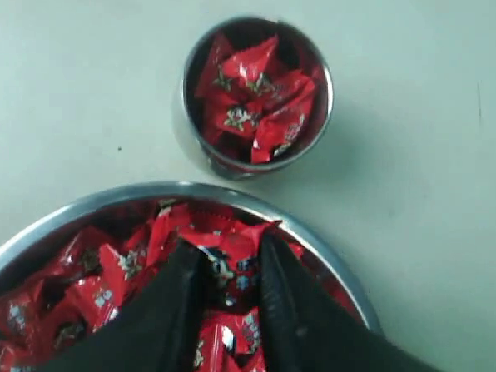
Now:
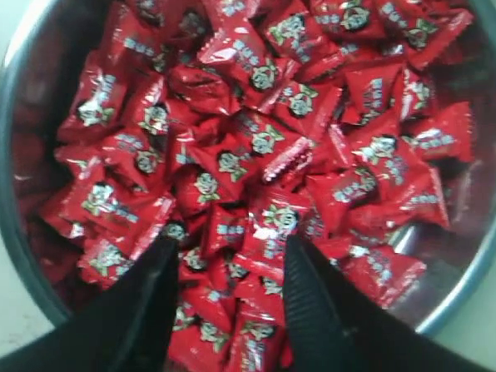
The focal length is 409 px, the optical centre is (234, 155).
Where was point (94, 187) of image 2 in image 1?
out of view
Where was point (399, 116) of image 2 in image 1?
hidden
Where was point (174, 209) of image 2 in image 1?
out of view
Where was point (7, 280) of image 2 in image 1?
out of view
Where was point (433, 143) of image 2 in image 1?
hidden
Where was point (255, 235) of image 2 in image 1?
out of view
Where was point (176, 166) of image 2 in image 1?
out of view
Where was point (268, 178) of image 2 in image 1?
out of view
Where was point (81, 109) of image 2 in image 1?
out of view
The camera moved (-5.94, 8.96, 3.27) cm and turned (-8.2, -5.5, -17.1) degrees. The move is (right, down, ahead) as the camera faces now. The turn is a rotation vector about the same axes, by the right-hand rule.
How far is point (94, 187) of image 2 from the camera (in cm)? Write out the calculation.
Match in image 1: out of view, so can't triangulate
Depth by eye ≈ 18.3 cm
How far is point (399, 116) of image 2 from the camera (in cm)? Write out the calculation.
Match in image 1: hidden, so can't triangulate
Depth by eye ≈ 19.7 cm
